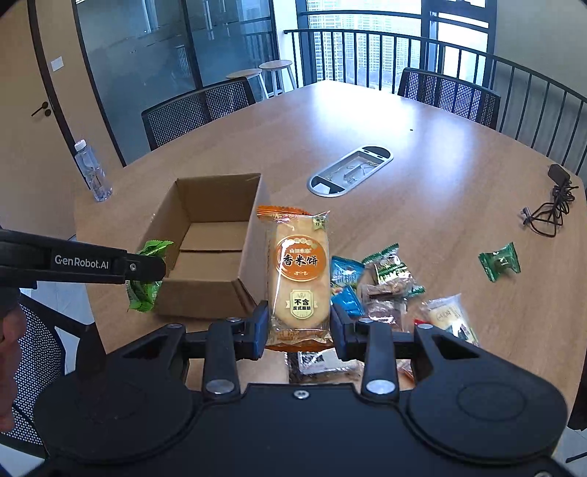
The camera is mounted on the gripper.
How distant is the box @ column 209, row 242 from the lone green candy packet @ column 501, row 261?
about 467 millimetres
Depth of the orange rice-cracker pack @ column 299, row 275 from the viewer?
about 141 millimetres
What depth would a depth sensor at the camera report for the spot at column 377, row 196?
about 497 millimetres
How far into the scene is the lone green candy packet @ column 501, row 261, counting from the camera?
about 337 millimetres
Which has more distance from the camera: the spot at column 517, row 217 or the spot at column 352, row 376?
the spot at column 517, row 217
Of the box @ column 209, row 242 and the spot at column 169, row 128, is the latter farther from the camera? Return a boolean.
true
